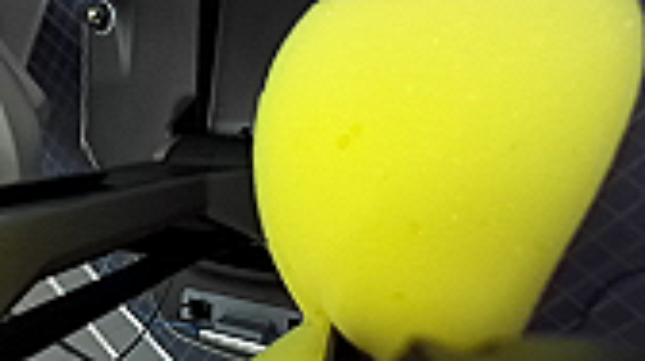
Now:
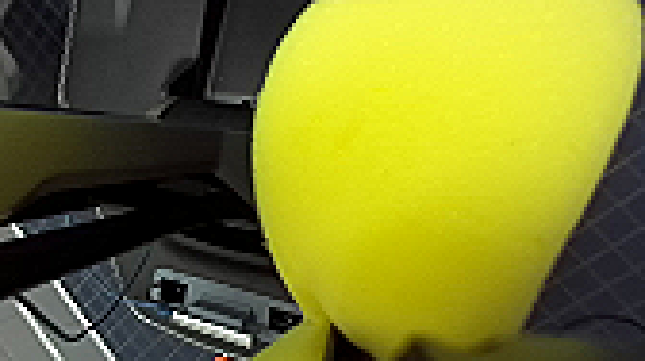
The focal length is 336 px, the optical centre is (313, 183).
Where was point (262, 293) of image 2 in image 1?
[278, 305]
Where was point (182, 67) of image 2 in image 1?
[182, 106]
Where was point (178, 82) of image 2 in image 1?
[180, 120]
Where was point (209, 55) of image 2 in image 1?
[206, 90]
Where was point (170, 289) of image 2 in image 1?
[198, 308]
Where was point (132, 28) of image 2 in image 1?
[135, 74]
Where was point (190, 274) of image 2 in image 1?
[214, 293]
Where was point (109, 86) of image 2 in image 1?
[123, 129]
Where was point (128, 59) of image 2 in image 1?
[136, 103]
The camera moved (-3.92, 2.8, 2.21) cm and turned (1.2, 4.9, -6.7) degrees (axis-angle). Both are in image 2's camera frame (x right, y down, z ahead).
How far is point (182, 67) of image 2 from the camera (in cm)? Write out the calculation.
Same point in image 1: (182, 106)
Lens distortion: small
Corrected for the turn = (182, 106) rotated by (-1.2, -4.9, 6.7) degrees = (158, 94)
Shift in y = 94 - 67 = 27 px
Pixels from centre = 94 - 183 = -89 px
Depth = (focal length * move down - pixels from centre * move ahead) / shift = (336 * 2.8 - (-89) * 2.21) / 27 = (940.8 - (-196.69)) / 27 = 1137.49 / 27 = 42.1 cm
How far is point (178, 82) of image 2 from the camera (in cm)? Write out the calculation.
Same point in image 1: (180, 120)
Lens distortion: small
Corrected for the turn = (180, 120) rotated by (-1.2, -4.9, 6.7) degrees = (155, 108)
Shift in y = 108 - 82 = 26 px
Pixels from centre = 108 - 183 = -75 px
Depth = (focal length * move down - pixels from centre * move ahead) / shift = (336 * 2.8 - (-75) * 2.21) / 26 = (940.8 - (-165.75)) / 26 = 1106.55 / 26 = 42.6 cm
